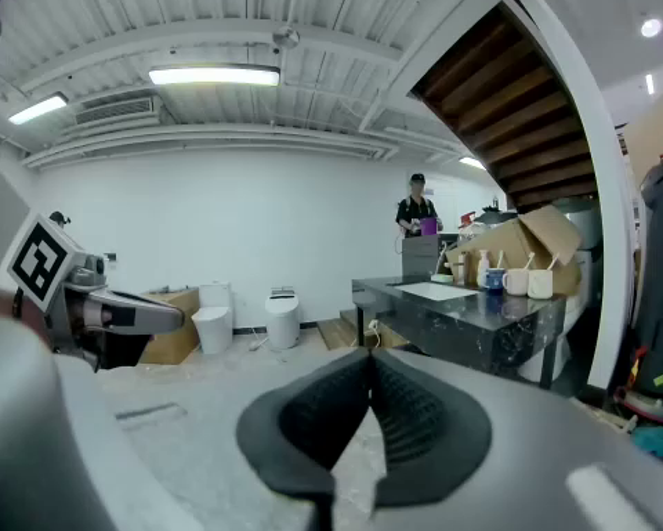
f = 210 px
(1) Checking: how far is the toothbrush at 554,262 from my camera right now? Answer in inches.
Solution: Roughly 18.7in.
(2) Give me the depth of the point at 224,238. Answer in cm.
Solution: Roughly 259.1cm.
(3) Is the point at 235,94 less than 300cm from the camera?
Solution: Yes.
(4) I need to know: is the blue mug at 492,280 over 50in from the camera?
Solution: No.
